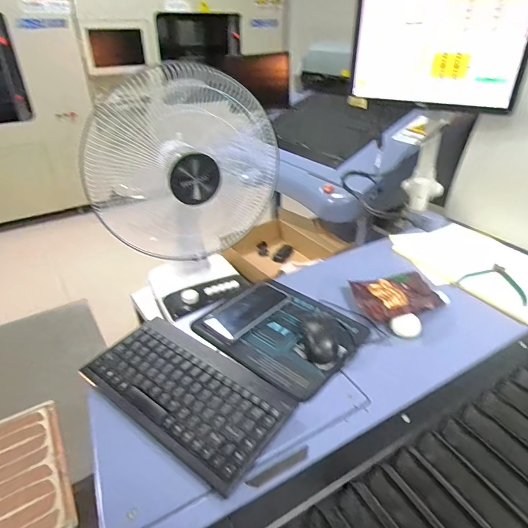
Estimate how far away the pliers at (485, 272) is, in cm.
77.2
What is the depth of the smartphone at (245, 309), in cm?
69.5
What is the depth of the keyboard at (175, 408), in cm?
52.8
